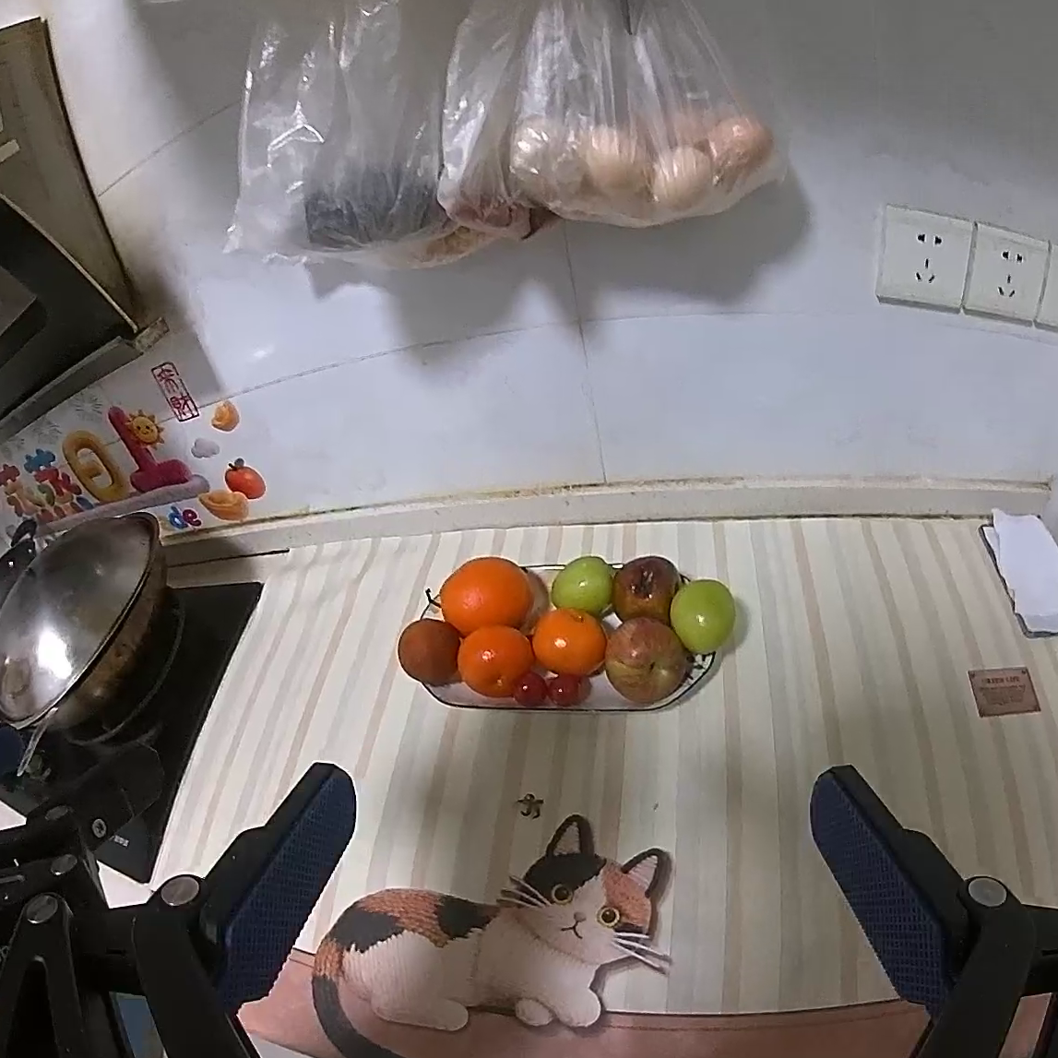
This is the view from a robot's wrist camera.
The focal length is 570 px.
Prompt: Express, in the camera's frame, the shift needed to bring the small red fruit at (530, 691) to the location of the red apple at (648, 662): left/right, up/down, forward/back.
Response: right 3.6 inches, up 1.0 inches and back 0.9 inches

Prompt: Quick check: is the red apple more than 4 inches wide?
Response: no

